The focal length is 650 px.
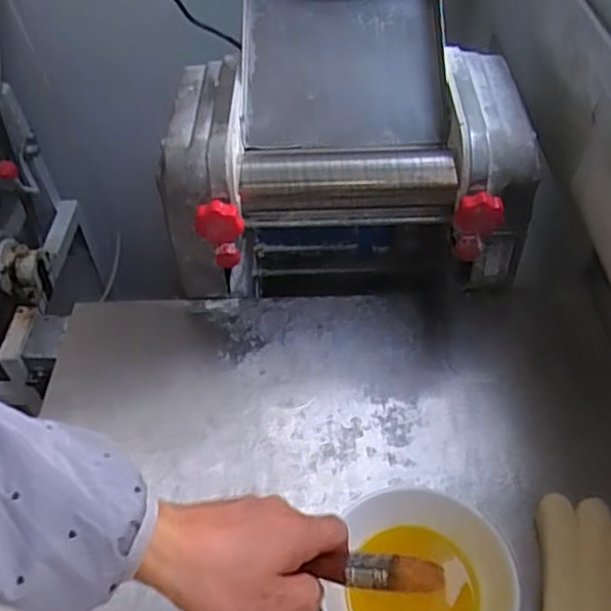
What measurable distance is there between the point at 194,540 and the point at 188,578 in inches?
0.83

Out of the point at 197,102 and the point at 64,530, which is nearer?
the point at 64,530

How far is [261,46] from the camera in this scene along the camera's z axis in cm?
75.8

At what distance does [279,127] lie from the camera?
71.7 cm

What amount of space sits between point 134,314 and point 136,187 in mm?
883

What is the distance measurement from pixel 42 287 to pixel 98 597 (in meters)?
0.841

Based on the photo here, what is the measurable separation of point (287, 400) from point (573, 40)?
46.6 cm

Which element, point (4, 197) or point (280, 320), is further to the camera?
point (4, 197)

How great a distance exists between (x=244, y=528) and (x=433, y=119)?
1.565 ft

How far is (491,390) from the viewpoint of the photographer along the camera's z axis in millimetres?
658

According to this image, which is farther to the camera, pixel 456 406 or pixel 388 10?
pixel 388 10

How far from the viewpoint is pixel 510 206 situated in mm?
638

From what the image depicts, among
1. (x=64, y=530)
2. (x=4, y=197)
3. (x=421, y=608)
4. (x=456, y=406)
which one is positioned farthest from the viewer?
(x=4, y=197)

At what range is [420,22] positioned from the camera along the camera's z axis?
0.738 metres

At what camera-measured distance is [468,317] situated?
0.708m

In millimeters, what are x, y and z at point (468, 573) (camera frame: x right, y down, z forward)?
(124, 204, 489)

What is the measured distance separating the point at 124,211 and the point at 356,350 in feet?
3.568

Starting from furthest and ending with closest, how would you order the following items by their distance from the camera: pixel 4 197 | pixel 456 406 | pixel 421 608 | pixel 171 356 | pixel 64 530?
pixel 4 197 > pixel 171 356 > pixel 456 406 > pixel 421 608 > pixel 64 530

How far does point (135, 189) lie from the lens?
155.3cm

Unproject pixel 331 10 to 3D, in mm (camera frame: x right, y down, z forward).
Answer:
(31, -352, 772)

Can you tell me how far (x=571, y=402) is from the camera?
683mm

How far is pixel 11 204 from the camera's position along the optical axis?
1186 millimetres

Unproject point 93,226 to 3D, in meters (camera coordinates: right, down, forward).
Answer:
(-0.532, -0.198, 1.636)
